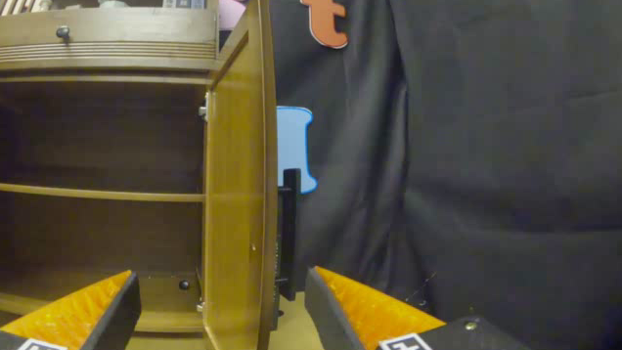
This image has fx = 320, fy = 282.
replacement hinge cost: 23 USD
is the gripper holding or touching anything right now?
No, the gripper looks open and empty.

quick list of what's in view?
A wooden cabinet with an open door and a shelf, dark fabric behind it, an orange letter t, a blue cutout shape, and two orange-and-black gripper fingers.

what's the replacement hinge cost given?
The replacement hinge cost is 23 USD.

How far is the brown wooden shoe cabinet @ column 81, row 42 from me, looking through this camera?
0.390 meters

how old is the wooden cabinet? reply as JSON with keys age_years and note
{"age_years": null, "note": "can't tell the cabinet's age from a photo"}

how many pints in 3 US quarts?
There are 6 US pints in 3 US quarts.

